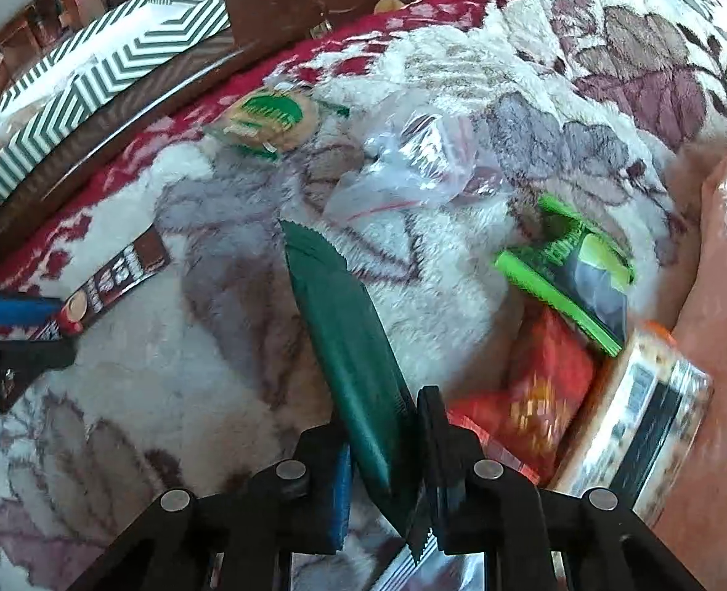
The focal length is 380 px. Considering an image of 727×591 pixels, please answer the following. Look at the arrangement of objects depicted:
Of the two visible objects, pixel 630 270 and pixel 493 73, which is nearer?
pixel 630 270

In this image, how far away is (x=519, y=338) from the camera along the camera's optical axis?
0.464ft

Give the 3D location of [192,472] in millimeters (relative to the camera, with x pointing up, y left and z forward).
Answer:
(-70, 70, 129)

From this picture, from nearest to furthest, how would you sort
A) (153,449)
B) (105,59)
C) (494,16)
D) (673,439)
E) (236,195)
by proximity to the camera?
(673,439)
(153,449)
(236,195)
(105,59)
(494,16)

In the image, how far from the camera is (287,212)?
17.4 cm

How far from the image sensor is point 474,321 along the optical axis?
153mm

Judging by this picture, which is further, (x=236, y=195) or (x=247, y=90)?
(x=247, y=90)

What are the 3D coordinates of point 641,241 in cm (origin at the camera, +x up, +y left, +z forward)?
(3.3, -16.0, 17.6)

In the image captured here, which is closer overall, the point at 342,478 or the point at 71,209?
the point at 342,478

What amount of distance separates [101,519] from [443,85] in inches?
12.03

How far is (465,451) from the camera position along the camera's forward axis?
85mm

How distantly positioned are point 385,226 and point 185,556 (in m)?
0.148

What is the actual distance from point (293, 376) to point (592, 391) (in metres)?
0.114

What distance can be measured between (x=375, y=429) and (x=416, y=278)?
0.079 m

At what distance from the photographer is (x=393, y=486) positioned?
9.1 cm

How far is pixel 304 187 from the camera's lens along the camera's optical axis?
180mm

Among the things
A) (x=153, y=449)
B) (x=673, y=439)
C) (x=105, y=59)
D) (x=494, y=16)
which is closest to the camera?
(x=673, y=439)

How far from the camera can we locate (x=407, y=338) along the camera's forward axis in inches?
5.89

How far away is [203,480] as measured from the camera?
128 millimetres

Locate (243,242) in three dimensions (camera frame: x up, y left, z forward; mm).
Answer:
(23, 52, 157)

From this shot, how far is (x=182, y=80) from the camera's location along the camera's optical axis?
236 mm

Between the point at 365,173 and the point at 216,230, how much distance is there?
70mm

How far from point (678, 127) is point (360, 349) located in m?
0.322
